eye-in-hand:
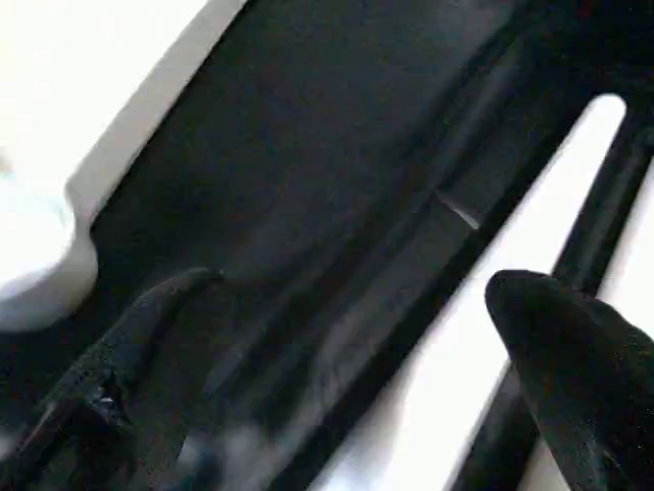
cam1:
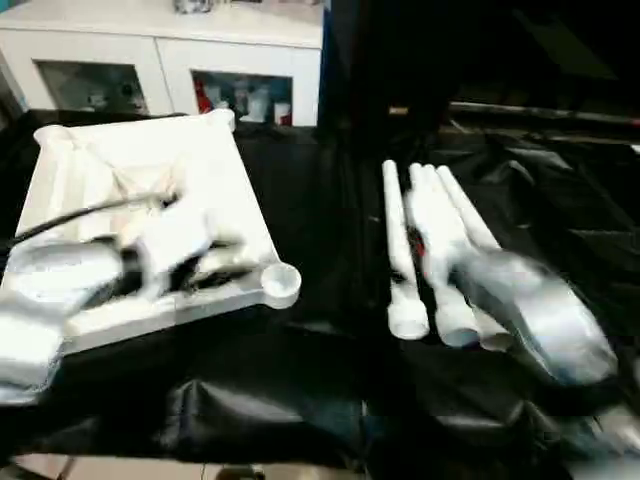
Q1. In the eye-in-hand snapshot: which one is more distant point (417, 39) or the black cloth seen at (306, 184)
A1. point (417, 39)

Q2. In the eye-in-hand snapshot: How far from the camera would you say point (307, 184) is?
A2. 9.1 inches

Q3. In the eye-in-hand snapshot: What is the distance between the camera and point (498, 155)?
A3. 10.3 inches

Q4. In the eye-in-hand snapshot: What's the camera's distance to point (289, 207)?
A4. 8.7 inches

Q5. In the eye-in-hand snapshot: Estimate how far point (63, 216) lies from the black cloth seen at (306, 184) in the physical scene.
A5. 4.7 inches

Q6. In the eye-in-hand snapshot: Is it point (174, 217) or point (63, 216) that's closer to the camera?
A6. point (63, 216)

